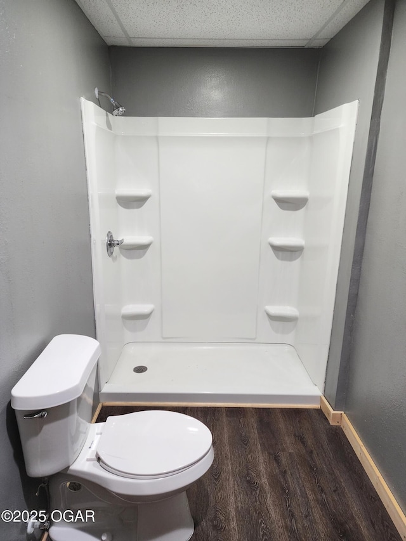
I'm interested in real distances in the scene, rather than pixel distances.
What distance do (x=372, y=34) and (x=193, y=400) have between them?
2135 millimetres

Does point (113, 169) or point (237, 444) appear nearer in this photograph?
point (237, 444)

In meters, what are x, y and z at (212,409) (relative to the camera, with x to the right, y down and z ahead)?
(0.06, 0.85, 2.11)

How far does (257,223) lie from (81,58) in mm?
1458

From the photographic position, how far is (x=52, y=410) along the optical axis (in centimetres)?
109

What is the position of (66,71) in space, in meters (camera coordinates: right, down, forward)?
(-0.60, -0.87, 1.51)

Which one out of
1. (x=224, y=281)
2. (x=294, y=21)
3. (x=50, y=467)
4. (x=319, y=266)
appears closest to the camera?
(x=50, y=467)

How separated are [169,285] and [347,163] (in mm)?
1450

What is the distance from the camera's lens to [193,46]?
2182 mm

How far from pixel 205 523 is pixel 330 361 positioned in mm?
1077

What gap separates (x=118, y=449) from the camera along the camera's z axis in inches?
49.0

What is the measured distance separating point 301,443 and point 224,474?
473mm

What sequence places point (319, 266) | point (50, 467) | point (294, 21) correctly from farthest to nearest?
1. point (319, 266)
2. point (294, 21)
3. point (50, 467)

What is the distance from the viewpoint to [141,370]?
2385 millimetres

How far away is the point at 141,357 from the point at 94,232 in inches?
42.9

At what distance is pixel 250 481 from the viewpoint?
1.61 metres

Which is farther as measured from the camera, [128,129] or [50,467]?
[128,129]

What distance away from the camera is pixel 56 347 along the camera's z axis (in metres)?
1.28

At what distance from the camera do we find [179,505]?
1.39 metres

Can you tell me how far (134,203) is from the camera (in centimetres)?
247

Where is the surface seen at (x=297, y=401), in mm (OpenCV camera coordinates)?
(584, 814, 2139)

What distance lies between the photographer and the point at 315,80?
225 centimetres
